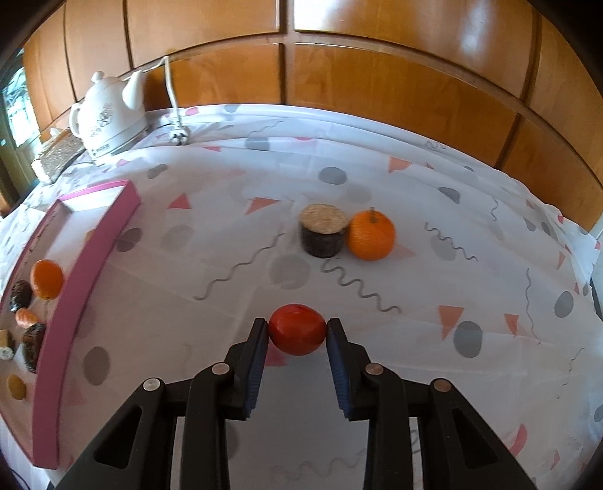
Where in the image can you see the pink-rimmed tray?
[81,264]

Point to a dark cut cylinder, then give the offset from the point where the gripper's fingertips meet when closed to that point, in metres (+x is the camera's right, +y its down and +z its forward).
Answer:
[323,230], offset (0.018, -0.059, 0.033)

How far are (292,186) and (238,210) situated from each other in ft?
0.20

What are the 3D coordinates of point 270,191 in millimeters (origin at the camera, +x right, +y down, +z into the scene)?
(-26, -71, 222)

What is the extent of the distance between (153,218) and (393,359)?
0.784ft

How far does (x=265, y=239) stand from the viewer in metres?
0.19

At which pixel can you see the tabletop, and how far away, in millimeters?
(415, 302), 157 millimeters

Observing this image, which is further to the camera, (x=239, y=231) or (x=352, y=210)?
(x=352, y=210)

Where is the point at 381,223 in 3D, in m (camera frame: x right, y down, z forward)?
(0.062, -0.029, 0.160)

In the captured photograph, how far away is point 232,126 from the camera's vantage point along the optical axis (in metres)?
0.32

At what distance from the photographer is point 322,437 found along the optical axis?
103mm

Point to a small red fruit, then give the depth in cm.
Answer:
[297,329], 10.9 cm

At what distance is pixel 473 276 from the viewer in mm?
170

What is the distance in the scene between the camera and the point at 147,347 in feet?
0.41

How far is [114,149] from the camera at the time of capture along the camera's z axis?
0.30 meters

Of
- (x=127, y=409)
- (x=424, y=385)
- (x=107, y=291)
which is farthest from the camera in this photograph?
(x=107, y=291)

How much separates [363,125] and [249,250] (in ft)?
0.87

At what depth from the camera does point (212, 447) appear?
0.04 meters

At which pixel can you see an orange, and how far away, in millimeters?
(371, 236), 158 millimeters

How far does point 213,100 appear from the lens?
34.0cm

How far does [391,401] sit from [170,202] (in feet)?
0.80

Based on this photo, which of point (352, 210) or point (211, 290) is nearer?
point (211, 290)
